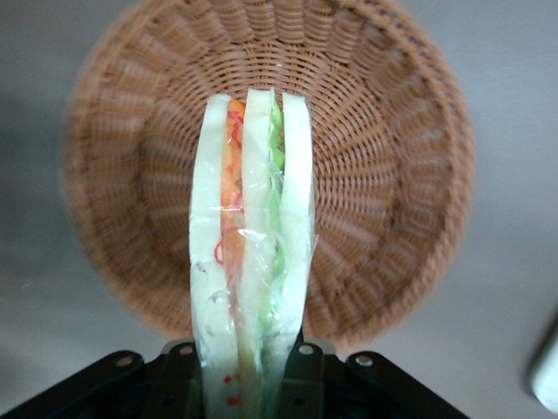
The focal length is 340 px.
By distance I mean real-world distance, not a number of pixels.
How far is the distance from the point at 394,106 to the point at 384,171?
0.051 m

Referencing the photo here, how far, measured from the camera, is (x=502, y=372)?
35.0 centimetres

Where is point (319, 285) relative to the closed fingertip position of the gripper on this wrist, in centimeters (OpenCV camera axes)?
(4.7, 1.2, 14.2)

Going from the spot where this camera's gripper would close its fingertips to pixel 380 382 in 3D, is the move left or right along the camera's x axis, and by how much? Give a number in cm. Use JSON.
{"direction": "right", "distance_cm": 4.1}

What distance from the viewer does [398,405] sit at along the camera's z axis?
8.9 cm

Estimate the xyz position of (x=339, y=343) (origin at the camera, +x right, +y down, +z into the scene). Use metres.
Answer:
(0.047, 0.106, 0.275)

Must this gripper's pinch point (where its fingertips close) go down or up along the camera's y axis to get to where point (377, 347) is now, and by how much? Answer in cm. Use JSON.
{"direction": "down", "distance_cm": 8.4}

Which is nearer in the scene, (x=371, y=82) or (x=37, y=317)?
(x=371, y=82)

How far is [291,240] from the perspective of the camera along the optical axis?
115 millimetres

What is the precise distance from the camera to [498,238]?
0.307 metres

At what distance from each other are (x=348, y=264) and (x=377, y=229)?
0.134ft

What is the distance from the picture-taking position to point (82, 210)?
0.248m

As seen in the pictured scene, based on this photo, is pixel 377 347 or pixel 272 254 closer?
pixel 272 254

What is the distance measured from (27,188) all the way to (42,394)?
0.898 ft

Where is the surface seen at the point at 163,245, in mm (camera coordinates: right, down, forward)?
(-104, 28, 298)

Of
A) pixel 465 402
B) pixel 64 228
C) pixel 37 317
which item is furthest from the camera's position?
pixel 465 402

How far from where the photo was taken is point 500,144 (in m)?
0.282

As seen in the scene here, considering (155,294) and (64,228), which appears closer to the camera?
(155,294)

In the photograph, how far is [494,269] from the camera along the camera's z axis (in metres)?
0.316

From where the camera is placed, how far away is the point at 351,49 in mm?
238

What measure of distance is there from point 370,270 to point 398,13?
192mm

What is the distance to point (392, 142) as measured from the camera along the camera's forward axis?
26.9 centimetres

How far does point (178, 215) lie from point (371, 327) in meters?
0.186

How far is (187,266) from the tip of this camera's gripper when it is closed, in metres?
0.154

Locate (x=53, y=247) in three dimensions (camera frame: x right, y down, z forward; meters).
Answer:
(-0.216, 0.032, 0.318)

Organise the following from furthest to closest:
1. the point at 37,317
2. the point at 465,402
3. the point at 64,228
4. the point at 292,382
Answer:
the point at 465,402 → the point at 37,317 → the point at 64,228 → the point at 292,382

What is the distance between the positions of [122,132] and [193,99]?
6.0 cm
